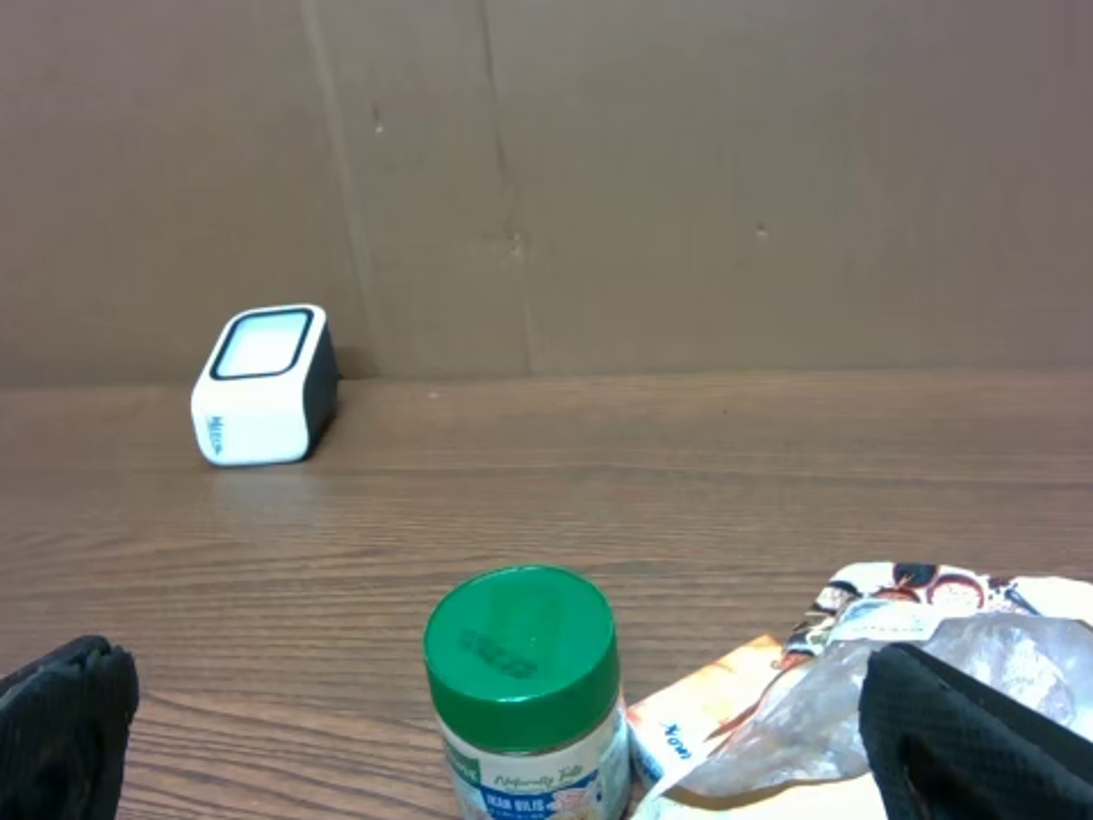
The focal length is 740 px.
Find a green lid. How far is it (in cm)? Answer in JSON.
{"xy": [522, 652], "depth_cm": 24.2}
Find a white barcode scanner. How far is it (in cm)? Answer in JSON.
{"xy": [263, 397], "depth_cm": 54.9}
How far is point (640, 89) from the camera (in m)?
0.543
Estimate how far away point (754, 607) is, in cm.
36.3
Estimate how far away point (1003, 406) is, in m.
0.507
